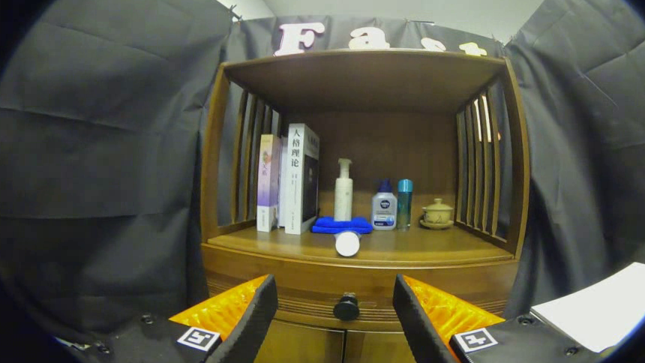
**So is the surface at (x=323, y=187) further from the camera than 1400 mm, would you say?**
No

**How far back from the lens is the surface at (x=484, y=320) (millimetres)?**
Depth: 74 mm.

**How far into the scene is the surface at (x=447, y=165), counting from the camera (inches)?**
Approximately 29.9 in.

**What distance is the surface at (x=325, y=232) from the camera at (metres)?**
Approximately 0.593 m.

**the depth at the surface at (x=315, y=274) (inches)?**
Approximately 14.5 in.

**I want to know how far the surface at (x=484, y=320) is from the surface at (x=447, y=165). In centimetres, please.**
About 78.3 cm apart.

